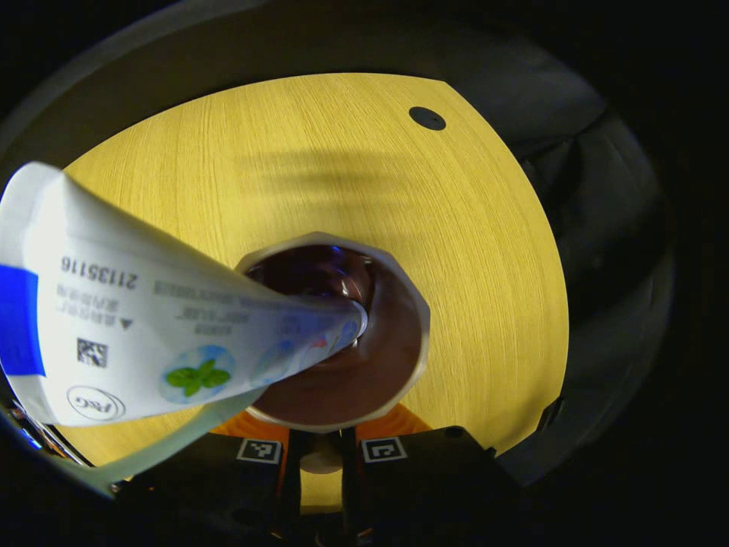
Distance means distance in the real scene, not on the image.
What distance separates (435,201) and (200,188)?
0.226m

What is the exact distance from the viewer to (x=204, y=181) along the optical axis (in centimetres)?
17.2

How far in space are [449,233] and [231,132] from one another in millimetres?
247

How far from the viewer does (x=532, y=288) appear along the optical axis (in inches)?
10.26

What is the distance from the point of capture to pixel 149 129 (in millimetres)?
142

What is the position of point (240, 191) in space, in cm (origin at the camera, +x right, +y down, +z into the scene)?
(-10.5, -8.4, 18.1)

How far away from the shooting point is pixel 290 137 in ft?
0.632

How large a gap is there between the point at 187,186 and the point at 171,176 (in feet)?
0.087

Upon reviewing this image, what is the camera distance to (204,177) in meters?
0.172

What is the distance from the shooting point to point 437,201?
0.229m

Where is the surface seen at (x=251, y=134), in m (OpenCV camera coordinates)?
(-0.102, -0.157, 0.182)

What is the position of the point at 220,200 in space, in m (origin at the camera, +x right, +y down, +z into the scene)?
(-0.122, -0.074, 0.176)

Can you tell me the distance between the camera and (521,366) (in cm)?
25.5

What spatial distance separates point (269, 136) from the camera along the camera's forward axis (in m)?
0.187

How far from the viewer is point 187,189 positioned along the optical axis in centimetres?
16.7
